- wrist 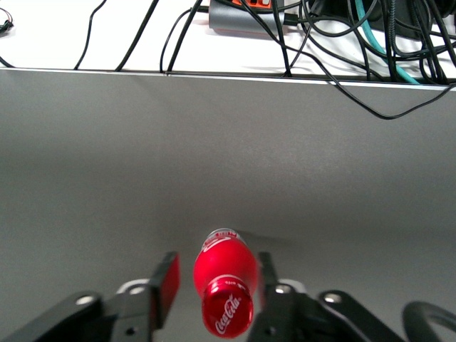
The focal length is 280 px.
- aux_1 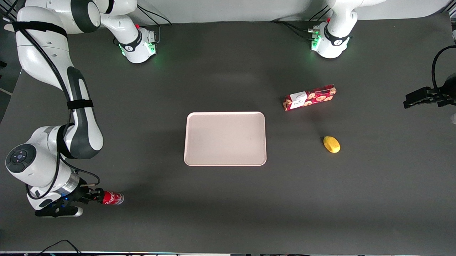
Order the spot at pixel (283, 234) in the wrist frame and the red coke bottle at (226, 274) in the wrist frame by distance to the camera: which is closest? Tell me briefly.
The red coke bottle at (226, 274) in the wrist frame sits closer.
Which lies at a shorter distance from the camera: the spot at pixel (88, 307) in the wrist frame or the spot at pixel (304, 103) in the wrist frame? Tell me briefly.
I'd say the spot at pixel (88, 307) in the wrist frame.
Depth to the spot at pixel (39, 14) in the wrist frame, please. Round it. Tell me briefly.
The depth is 35 centimetres.
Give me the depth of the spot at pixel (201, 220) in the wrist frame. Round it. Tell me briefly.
Its depth is about 32 centimetres.
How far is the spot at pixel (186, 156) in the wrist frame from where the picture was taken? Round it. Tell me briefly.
33 centimetres, roughly.
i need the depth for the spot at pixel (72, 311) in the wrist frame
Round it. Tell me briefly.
The spot at pixel (72, 311) in the wrist frame sits about 9 centimetres away.
